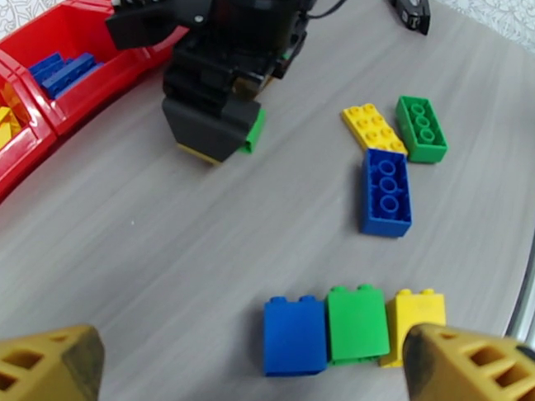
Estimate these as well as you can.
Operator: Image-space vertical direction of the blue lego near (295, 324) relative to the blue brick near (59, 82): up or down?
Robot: down
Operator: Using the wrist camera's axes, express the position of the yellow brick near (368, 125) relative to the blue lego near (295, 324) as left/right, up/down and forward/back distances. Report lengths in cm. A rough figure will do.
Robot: right 8 centimeters, up 12 centimeters and forward 11 centimeters
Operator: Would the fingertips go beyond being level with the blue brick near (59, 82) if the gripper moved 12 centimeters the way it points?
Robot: no
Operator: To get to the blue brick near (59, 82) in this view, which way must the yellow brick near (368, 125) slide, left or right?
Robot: left
